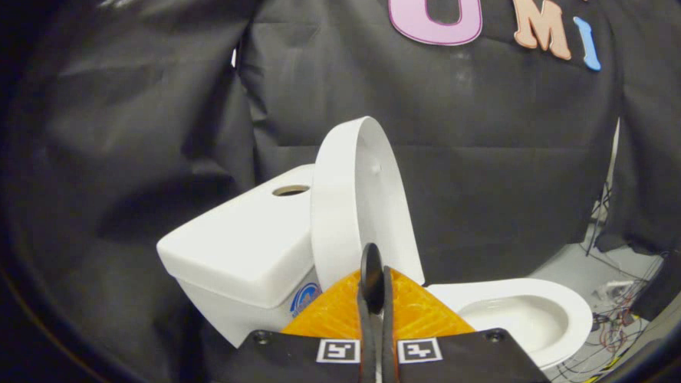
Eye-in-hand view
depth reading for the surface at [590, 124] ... 55.0 cm.
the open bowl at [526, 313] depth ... 35.7 cm.
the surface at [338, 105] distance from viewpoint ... 57.5 cm.
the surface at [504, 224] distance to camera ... 68.2 cm.
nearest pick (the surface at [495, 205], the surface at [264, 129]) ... The surface at [264, 129].
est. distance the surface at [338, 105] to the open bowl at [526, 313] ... 70.0 cm.
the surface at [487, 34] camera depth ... 47.5 cm.
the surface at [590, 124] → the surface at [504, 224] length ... 58.2 cm.
